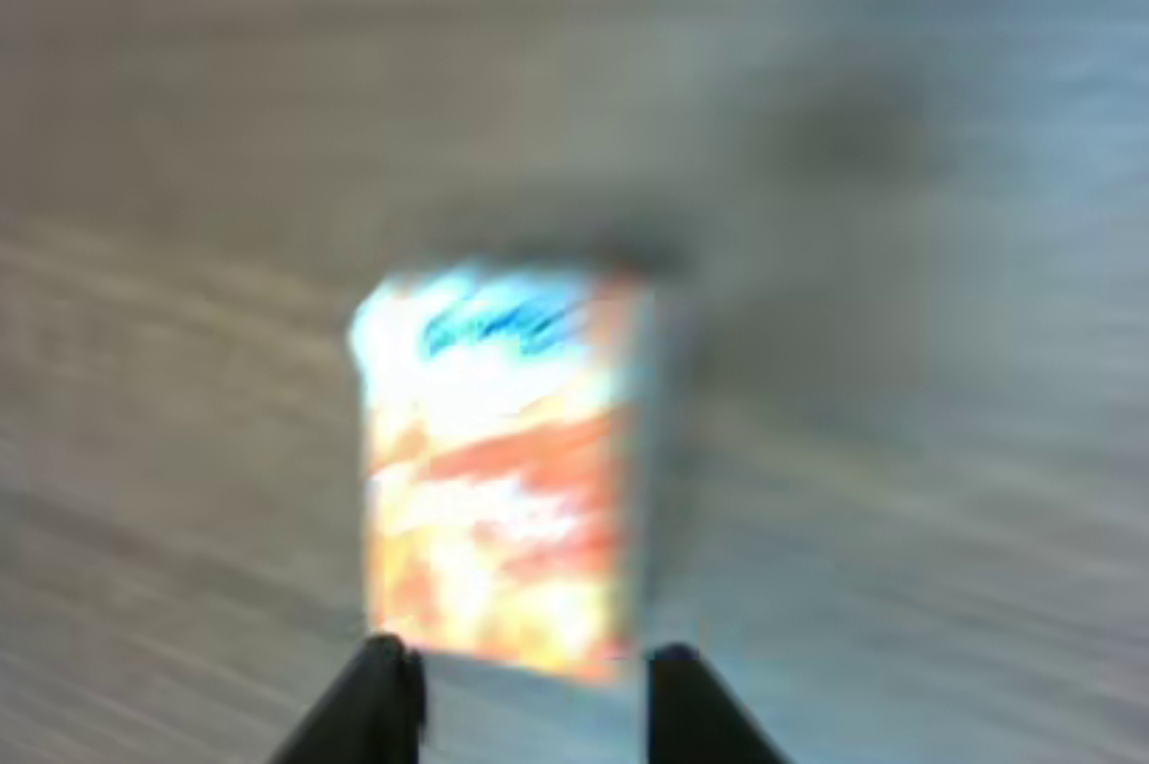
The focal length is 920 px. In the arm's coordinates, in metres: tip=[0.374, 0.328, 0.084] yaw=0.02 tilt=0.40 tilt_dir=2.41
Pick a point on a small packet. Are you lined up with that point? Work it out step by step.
Small packet: pixel (504, 352)
Where the gripper would land: (693, 459)
Offset right in the picture ≈ -0.027 m
Offset up in the picture ≈ 0.025 m
Picture right, in the arm's axes = (cos(yaw), sin(yaw)) = (cos(0.02), sin(0.02)) = (1.000, 0.020)
Picture up, in the arm's axes = (-sin(yaw), cos(yaw)) = (-0.020, 1.000)
Move = offset right × picture right + offset up × picture up = -0.027 × (1.000, 0.020) + 0.025 × (-0.020, 1.000) = (-0.028, 0.024) m
Target = tip + move = (0.374, 0.328) + (-0.028, 0.024) = (0.346, 0.352) m
Distance to move = √((-0.028)² + 0.024²) = 0.037 m
Lined up (within 0.02 m)? 0.037 ≥ 0.02, so no
